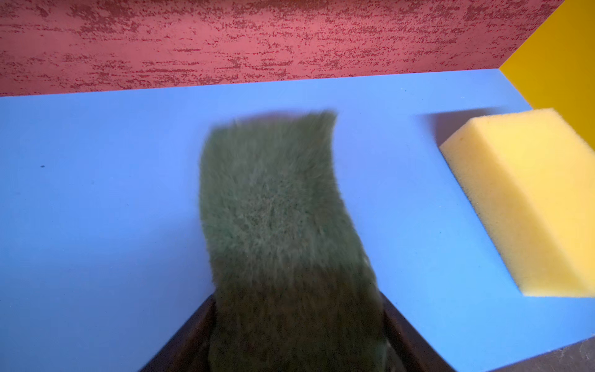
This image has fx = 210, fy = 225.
Is the gripper more to the left than the yellow sponge at [521, 199] is? Answer yes or no.
yes
How much further along its pointing direction must the tool tip go to reach the level of the yellow sponge at [521, 199]? (in cm)
3.6
